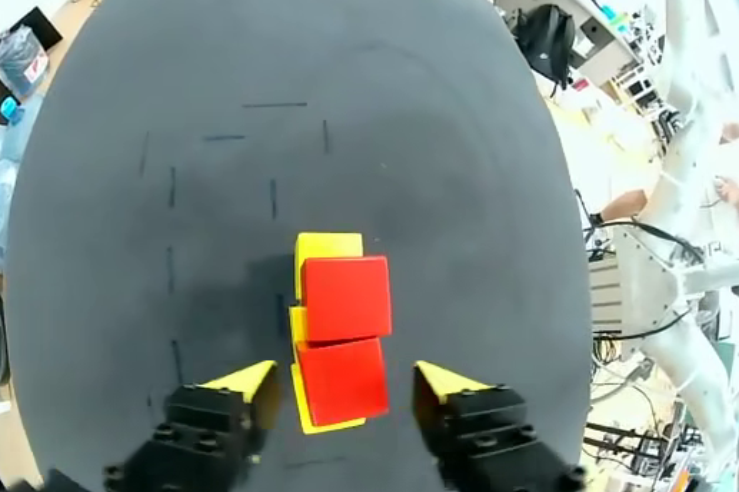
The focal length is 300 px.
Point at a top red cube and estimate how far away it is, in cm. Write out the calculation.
Position in the image: (345, 289)
Edges: (303, 300), (389, 295)
Size in the image = √((389 − 303)² + (300 − 295)²) = 86 px
Real size ≈ 3.2 cm
Depth = focal length × real size ÷ size in the image = 300 × 3.2 ÷ 86 = 11.2 cm
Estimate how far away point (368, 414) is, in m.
0.104
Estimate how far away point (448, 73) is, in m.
0.300
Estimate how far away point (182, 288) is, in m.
0.201
